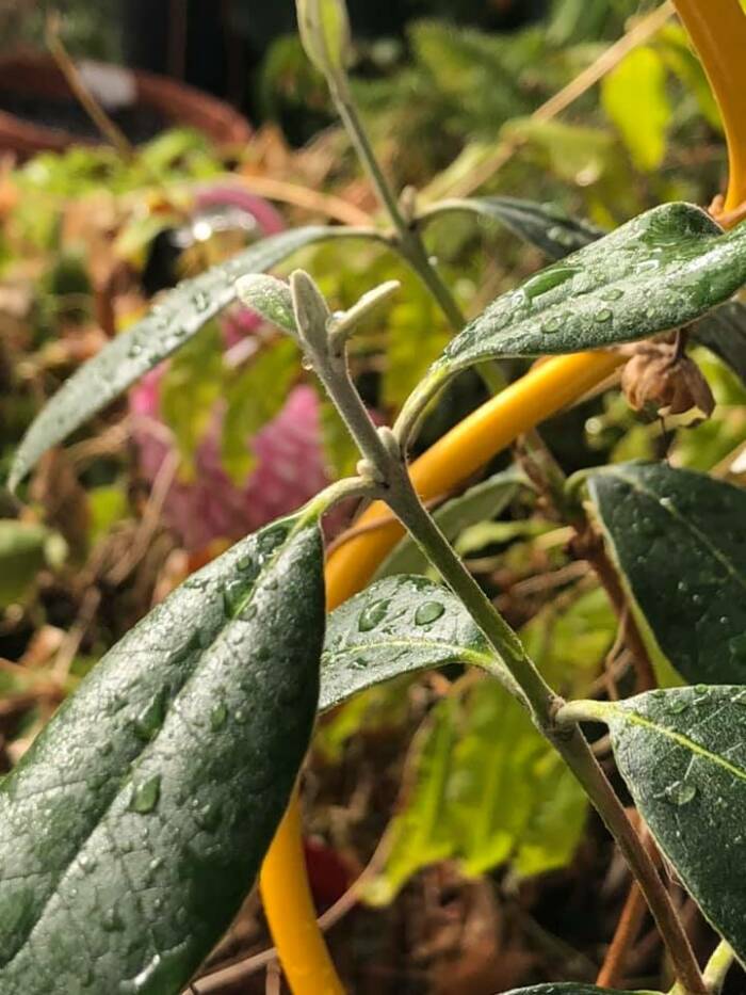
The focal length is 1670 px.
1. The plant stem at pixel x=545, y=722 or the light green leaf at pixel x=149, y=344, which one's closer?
It's the plant stem.
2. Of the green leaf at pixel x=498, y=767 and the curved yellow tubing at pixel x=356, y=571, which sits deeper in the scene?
The green leaf is the more distant one.
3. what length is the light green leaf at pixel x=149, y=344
around 2.9 in
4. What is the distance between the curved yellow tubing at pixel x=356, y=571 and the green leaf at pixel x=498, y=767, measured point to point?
Around 3.9 in.
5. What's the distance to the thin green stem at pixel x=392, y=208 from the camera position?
The thin green stem at pixel x=392, y=208 sits about 11.9 in away.
